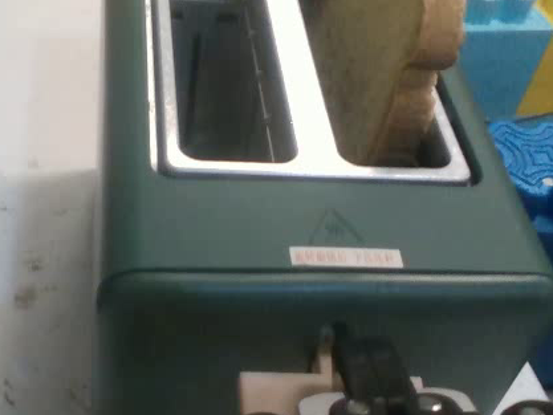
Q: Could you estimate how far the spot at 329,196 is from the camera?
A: 232 millimeters
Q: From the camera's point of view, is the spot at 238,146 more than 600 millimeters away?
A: No
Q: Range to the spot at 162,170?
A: 228 millimeters
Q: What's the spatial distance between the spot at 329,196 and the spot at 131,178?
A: 57 millimeters
